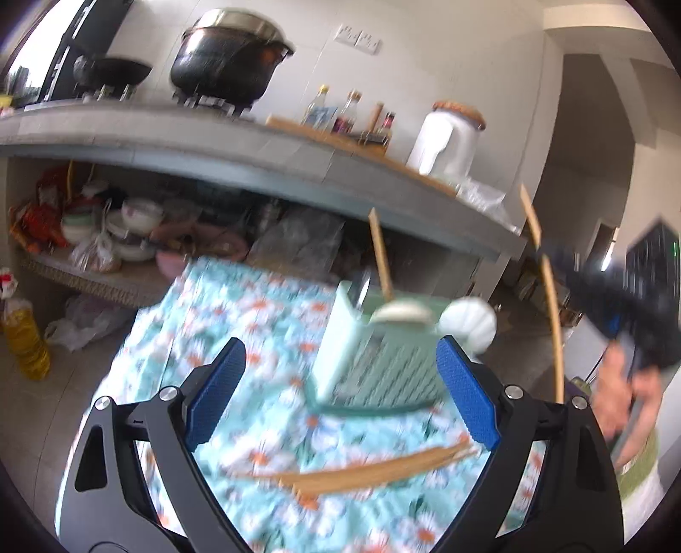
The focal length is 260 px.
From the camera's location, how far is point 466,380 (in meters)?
0.082

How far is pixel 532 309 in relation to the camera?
11.034 ft

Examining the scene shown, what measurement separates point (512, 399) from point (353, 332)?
0.163 metres

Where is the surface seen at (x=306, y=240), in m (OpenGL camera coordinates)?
(-0.092, 0.077, -0.661)

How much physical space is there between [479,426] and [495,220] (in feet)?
2.014

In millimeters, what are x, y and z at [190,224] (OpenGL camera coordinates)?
(-459, 141, -691)

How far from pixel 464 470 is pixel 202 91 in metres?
0.811

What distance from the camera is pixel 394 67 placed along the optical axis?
0.812 meters

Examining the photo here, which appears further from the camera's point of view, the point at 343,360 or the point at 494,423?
the point at 343,360

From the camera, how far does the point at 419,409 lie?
305mm

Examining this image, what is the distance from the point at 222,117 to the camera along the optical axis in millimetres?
330

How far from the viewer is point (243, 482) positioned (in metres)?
0.158

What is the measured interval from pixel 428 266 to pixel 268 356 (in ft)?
1.721

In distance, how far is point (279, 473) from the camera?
0.588 ft

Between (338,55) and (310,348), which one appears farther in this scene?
(338,55)

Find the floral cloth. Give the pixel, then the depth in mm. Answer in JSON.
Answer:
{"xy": [238, 323], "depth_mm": 346}

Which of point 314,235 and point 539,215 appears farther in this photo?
point 539,215

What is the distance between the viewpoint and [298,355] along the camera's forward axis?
1.080ft

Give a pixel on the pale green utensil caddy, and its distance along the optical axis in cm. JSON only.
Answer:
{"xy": [375, 362], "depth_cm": 23.5}
